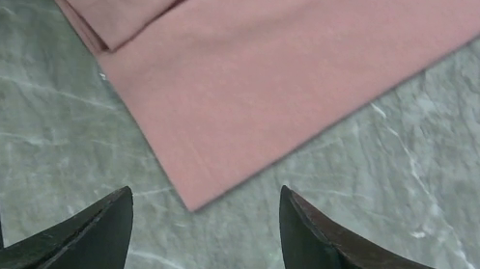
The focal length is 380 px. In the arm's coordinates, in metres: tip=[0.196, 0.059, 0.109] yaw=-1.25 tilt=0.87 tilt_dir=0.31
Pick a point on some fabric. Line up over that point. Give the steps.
Fabric: at (240, 37)
Spot straight below the gripper: (208, 177)
Offset right in the image ~ 0.021 m
Offset up in the image ~ 0.093 m
Image right, in the arm's axes = (cos(yaw), sin(yaw)) = (cos(-1.25), sin(-1.25)) = (0.315, -0.949)
Image up, in the arm's axes = (-sin(yaw), cos(yaw)) = (0.949, 0.315)
Move = offset right * image right + offset up * image up = 0.021 * (0.315, -0.949) + 0.093 * (0.949, 0.315) = (0.095, 0.009) m
Target = tip + move = (0.196, 0.059) + (0.095, 0.009) = (0.291, 0.068) m
Distance to move = sqrt(0.095**2 + 0.009**2) = 0.095 m
Lined up already (within 0.02 m)? 0.095 >= 0.02, so no
